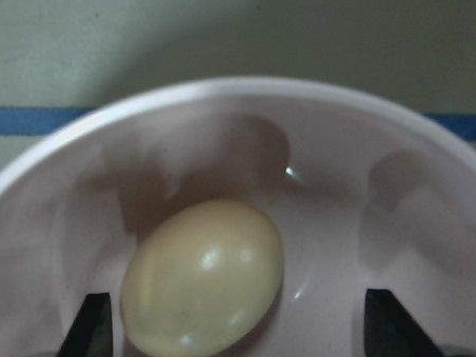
From where this photo was taken, how far away is the egg?
[1] 93 mm [2] 141 mm
-> 2
Determine whether the egg is narrower than 100 mm.
[1] No [2] Yes
-> 2
